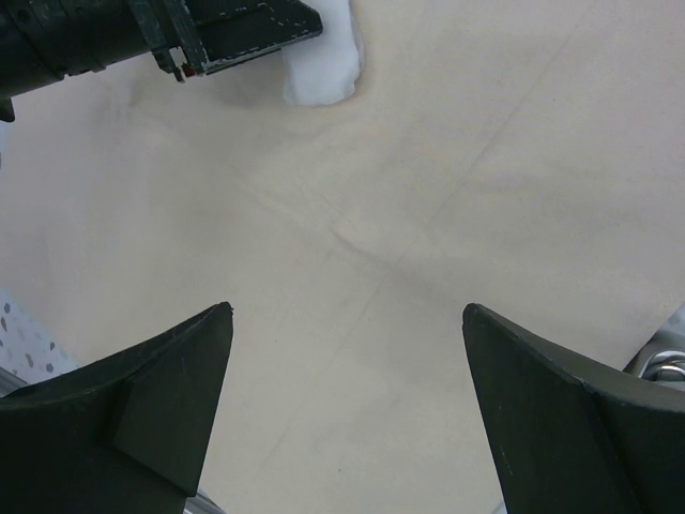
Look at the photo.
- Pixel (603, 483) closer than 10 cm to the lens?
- Yes
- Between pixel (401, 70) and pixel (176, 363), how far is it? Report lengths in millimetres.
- 240 mm
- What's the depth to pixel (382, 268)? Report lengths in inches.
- 11.8 in
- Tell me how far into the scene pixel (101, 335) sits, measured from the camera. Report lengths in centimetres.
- 45.1 cm
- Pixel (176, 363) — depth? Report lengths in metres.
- 0.102 m
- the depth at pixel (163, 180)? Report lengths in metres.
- 0.377 m
